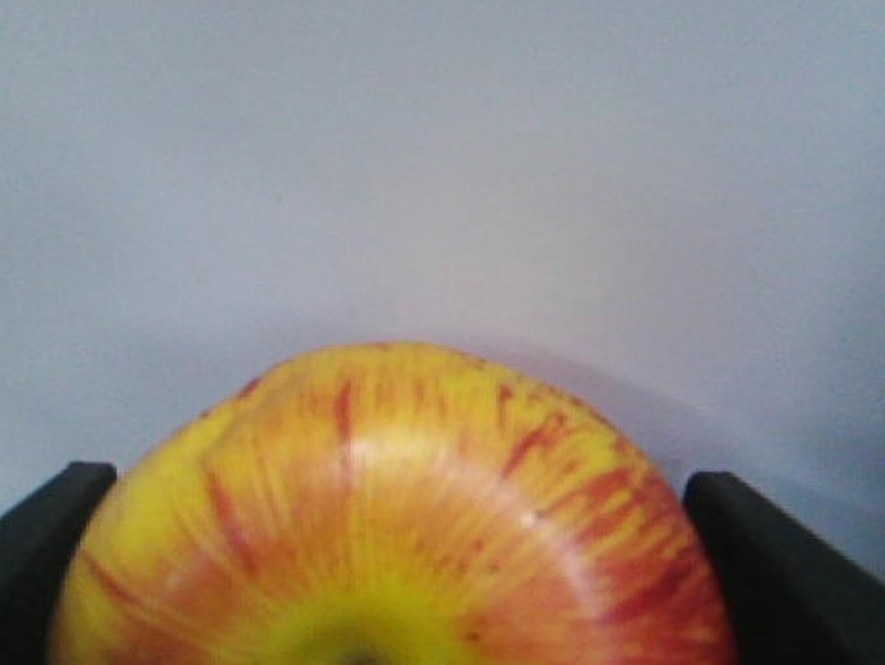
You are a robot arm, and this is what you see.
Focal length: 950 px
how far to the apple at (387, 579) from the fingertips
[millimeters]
31
